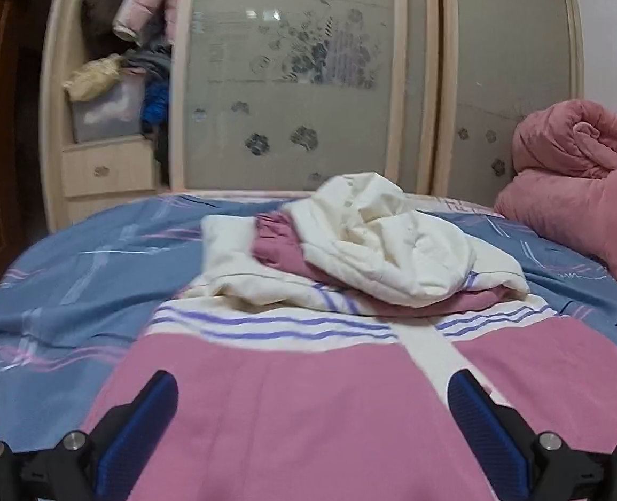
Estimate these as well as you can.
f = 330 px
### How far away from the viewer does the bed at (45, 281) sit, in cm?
38.3 cm

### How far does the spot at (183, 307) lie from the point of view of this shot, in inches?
11.9 in

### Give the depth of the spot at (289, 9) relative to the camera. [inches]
36.6 in

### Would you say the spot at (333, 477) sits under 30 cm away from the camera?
Yep

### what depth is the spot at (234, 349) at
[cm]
26.5 cm

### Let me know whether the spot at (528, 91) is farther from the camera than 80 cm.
Yep

